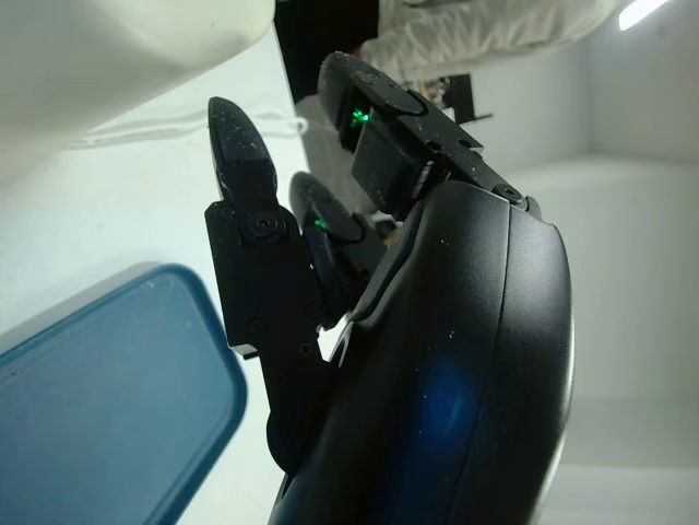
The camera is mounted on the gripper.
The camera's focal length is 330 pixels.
I want to know how far the surface at (x=114, y=33) is from the camera.
A) 0.12 metres
B) 0.03 metres
C) 0.08 metres
D) 0.05 metres
-> C
Along the viewing direction, how far away is the surface at (x=271, y=151)?
A) 0.23 metres
B) 0.43 metres
C) 0.79 metres
-> B
Is it the case that the surface at (x=680, y=92) lies farther from the camera than the surface at (x=102, y=194)?
A) No
B) Yes
-> B
closest to cam between the surface at (x=601, y=476) and the surface at (x=128, y=242)?
A) the surface at (x=601, y=476)
B) the surface at (x=128, y=242)
-> B
Depth reading at the surface at (x=306, y=337)?
A) 0.07 metres
B) 0.10 metres
-> A
Now find how far the surface at (x=601, y=476) is from the surface at (x=271, y=151).
A) 5.52 metres
B) 3.90 metres
-> B
